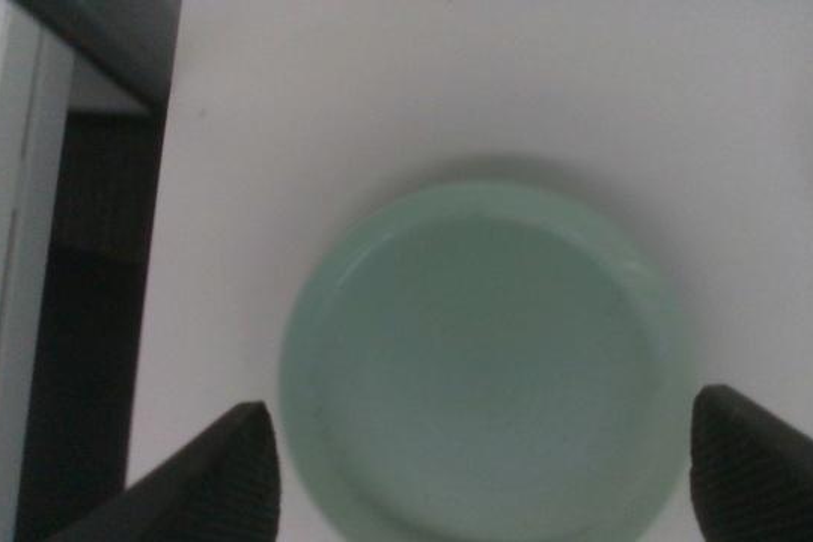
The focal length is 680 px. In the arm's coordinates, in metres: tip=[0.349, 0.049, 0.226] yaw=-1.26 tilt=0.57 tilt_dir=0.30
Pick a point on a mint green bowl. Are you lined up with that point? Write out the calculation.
Mint green bowl: pixel (484, 362)
Spot straight below the gripper: (482, 413)
Error right in the picture ≈ 0.001 m
Error up in the picture ≈ 0.024 m
Picture right, in the arm's axes = (cos(yaw), sin(yaw)) = (cos(-1.26), sin(-1.26)) = (0.306, -0.952)
Picture up, in the arm's axes = (-sin(yaw), cos(yaw)) = (0.952, 0.306)
Move = error right * picture right + error up * picture up = 0.001 * (0.306, -0.952) + 0.024 * (0.952, 0.306) = (0.023, 0.006) m
New position = tip + move = (0.349, 0.049) + (0.023, 0.006) = (0.372, 0.055) m
Distance to move = sqrt(0.023^2 + 0.006^2) = 0.024 m
Lined up (within 0.02 m)? 0.024 >= 0.02, so no
